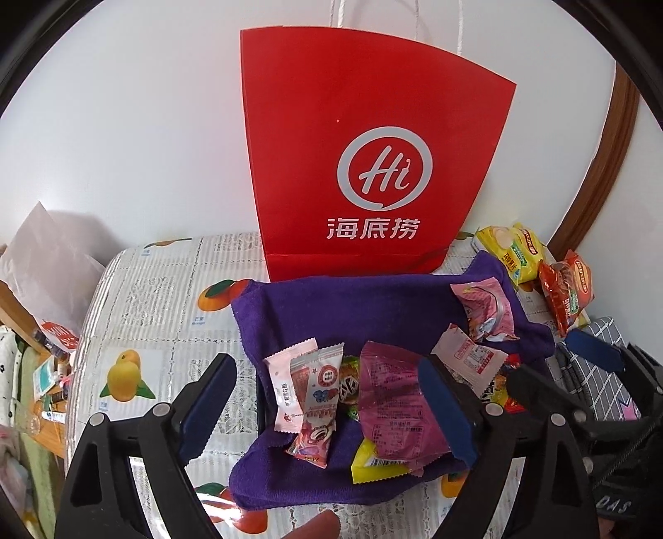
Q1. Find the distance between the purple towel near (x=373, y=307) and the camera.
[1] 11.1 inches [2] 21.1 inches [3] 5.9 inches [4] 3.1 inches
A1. 1

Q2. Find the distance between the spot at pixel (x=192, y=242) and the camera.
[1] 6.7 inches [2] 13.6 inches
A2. 2

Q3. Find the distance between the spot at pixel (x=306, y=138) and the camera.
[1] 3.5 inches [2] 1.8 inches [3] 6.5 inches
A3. 3

